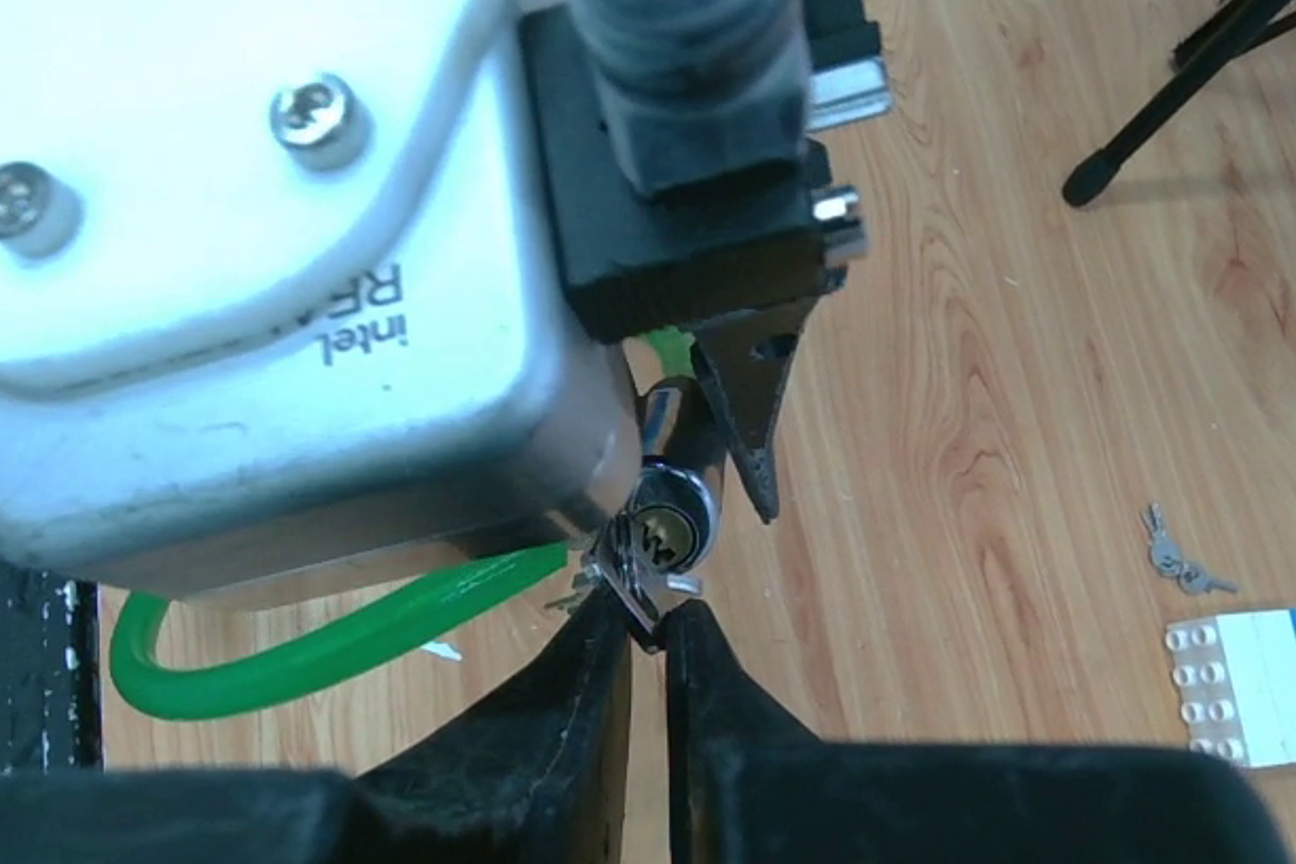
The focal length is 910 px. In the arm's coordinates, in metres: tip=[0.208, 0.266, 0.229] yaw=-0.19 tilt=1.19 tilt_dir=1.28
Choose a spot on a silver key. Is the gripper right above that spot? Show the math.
Silver key: pixel (1197, 581)
Going straight down, the gripper lands at: (649, 611)
Error right in the picture ≈ 0.304 m
Error up in the picture ≈ 0.062 m
Picture right, in the arm's axes = (cos(yaw), sin(yaw)) = (cos(-0.19), sin(-0.19)) = (0.982, -0.189)
Picture up, in the arm's axes = (-sin(yaw), cos(yaw)) = (0.189, 0.982)
Move = error right × picture right + error up × picture up = 0.304 × (0.982, -0.189) + 0.062 × (0.189, 0.982) = (0.310, 0.003) m
Goal = tip + move = (0.208, 0.266) + (0.310, 0.003) = (0.518, 0.269) m
Distance to move = √(0.310² + 0.003²) = 0.310 m
Lined up (within 0.02 m)? 0.310 ≥ 0.02, so no
